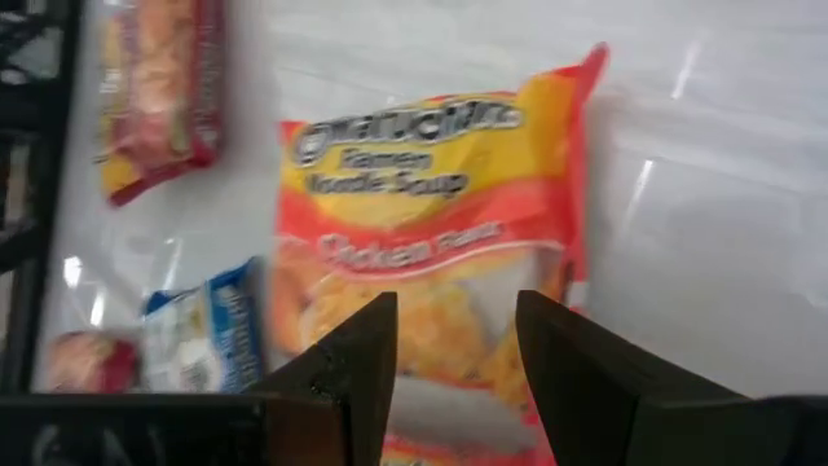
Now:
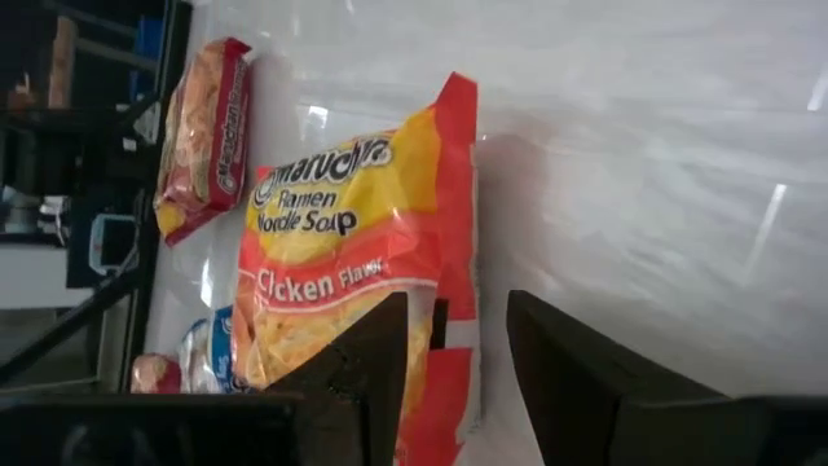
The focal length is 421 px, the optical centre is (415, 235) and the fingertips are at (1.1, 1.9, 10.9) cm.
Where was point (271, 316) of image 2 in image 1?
[345, 283]
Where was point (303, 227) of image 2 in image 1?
[391, 189]
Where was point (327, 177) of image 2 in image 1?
[412, 138]
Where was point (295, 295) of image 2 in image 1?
[378, 261]
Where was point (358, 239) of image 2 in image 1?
[466, 203]
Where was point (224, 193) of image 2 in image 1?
[205, 147]
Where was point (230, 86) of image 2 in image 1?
[206, 18]
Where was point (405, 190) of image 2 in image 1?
[535, 155]
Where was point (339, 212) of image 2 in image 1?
[445, 175]
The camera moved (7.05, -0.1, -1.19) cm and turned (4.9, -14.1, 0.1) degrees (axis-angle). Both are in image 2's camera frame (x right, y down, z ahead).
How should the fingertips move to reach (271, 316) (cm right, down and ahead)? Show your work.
Match in image 1: (345, 283)
Lens distortion: small
Without the rotation = (345, 283) rotated by (-4.9, 14.1, -0.1) degrees = (449, 319)
Shift in x = 449 - 271 = 178 px
Pixels from centre = 449 - 415 = 34 px
Depth = (focal length × move right - pixels from centre × move ahead) / shift = (421 × 7.05 - 34 × (-1.19)) / 178 = (2968.05 - (-40.46)) / 178 = 3008.51 / 178 = 16.9 cm
Right of the camera = (x - centre x) × depth / focal length = (271 - 415) × 16.9 / 421 = -5.8 cm
Down from the camera = (y - centre y) × depth / focal length = (316 - 235) × 16.9 / 421 = 3.3 cm
From the fingertips = (right, down, depth) - fingertips = (-5.8, 3.3, 16.9) - (1.1, 1.9, 10.9) = (-6.9, 1.4, 6.0) cm
Would closing now pinch that exact spot? no
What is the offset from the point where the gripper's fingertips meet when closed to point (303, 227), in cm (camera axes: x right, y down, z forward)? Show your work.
Match in image 1: (391, 189)
Lens distortion: small
Without the rotation = (391, 189) rotated by (-4.9, 14.1, -0.1) degrees = (495, 225)
Shift in x = 495 - 303 = 192 px
Pixels from centre = 495 - 415 = 80 px
Depth = (focal length × move right - pixels from centre × move ahead) / shift = (421 × 7.05 - 80 × (-1.19)) / 192 = (2968.05 - (-95.2)) / 192 = 3063.25 / 192 = 16.0 cm
Right of the camera = (x - centre x) × depth / focal length = (303 - 415) × 16.0 / 421 = -4.3 cm
Down from the camera = (y - centre y) × depth / focal length = (227 - 235) × 16.0 / 421 = -0.3 cm
From the fingertips = (right, down, depth) - fingertips = (-4.3, -0.3, 16.0) - (1.1, 1.9, 10.9) = (-5.4, -2.2, 5.1) cm
Would closing now pinch that exact spot? no
